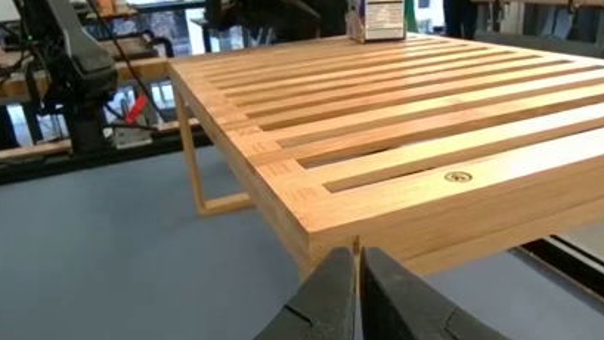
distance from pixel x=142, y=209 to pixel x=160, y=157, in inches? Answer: 8.0 in.
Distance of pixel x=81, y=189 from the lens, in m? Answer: 0.681 m.
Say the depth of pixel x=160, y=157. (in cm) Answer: 78.7 cm.
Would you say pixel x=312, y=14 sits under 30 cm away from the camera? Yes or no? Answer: No.
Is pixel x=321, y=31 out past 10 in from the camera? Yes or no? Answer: Yes.
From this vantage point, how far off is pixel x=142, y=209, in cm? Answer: 59.8 cm.
